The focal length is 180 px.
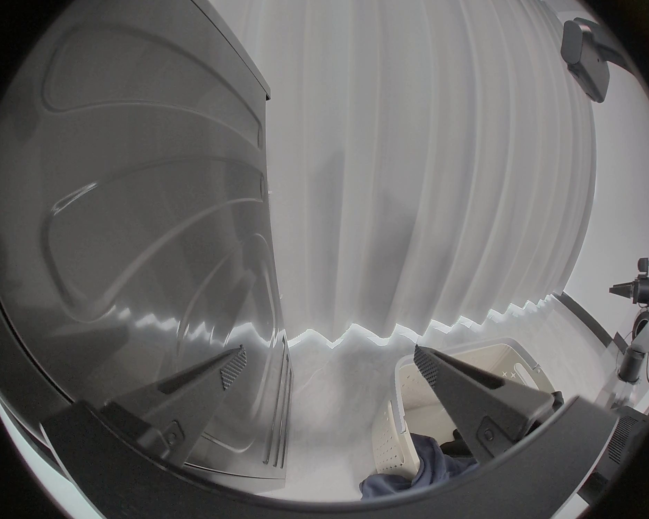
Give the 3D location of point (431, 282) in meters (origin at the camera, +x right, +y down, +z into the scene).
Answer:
(0.409, 0.087, 0.630)

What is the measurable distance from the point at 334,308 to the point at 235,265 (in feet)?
1.615

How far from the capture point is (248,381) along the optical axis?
0.647 feet

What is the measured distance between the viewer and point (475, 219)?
21.98 inches

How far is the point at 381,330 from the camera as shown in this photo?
28.57 inches

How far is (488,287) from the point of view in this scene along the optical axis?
67.8 cm

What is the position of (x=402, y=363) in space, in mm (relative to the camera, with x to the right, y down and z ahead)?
(147, 197, 298)

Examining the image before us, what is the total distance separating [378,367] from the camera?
624mm

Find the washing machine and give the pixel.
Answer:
(146,223)

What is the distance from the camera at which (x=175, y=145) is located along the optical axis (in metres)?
0.083

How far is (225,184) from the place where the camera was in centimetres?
16.0

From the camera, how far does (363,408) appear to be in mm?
483

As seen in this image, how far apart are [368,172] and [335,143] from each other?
139 millimetres

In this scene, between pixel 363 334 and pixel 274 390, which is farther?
pixel 363 334

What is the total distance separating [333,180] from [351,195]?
2.48 inches

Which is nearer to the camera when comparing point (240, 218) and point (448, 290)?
point (240, 218)

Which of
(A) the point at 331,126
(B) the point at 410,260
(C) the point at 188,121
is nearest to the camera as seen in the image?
(C) the point at 188,121

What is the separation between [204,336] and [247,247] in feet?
0.429
